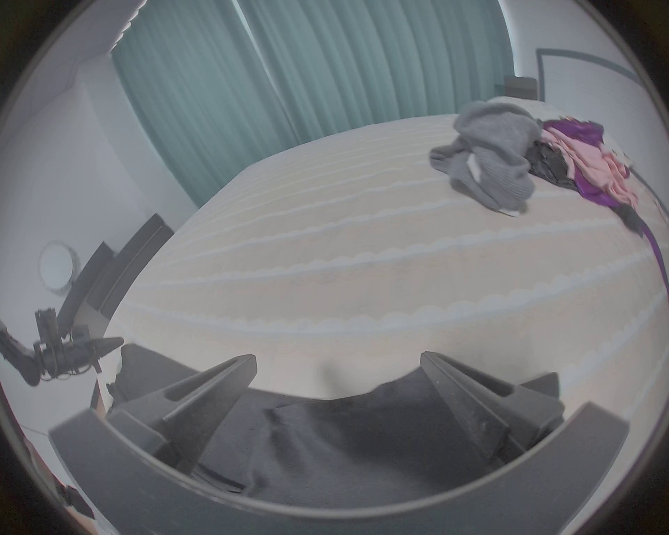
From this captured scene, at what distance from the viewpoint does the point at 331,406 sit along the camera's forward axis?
0.112 m

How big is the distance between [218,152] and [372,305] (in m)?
2.095

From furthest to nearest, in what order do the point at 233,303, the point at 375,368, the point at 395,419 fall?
the point at 233,303 → the point at 375,368 → the point at 395,419

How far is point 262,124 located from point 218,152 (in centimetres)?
62.4

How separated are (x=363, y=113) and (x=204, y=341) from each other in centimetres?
148.9

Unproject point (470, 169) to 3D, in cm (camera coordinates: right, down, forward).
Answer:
(19.4, -13.9, 19.9)

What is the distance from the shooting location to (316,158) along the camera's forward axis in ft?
1.862

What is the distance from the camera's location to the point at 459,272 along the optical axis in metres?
0.149

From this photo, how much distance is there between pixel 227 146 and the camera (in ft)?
4.487

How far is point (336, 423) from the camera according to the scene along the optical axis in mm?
103

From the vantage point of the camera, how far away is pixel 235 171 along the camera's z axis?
1586mm

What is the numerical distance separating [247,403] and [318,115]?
1.563 meters

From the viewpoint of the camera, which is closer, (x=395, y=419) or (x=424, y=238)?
(x=395, y=419)

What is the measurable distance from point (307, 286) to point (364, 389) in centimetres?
11.9

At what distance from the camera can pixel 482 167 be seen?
175mm

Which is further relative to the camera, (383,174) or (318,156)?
(318,156)

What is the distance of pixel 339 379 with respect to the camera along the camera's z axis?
127 millimetres

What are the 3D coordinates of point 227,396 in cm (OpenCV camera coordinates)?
(-4.6, 5.6, 6.1)

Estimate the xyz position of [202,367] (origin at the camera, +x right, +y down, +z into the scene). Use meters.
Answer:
(-0.155, 0.119, 0.168)

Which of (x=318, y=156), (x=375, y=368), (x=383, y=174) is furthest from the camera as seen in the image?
(x=318, y=156)

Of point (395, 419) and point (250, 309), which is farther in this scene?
point (250, 309)

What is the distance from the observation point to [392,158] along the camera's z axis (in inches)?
14.66

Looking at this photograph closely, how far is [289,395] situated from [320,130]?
1.552m
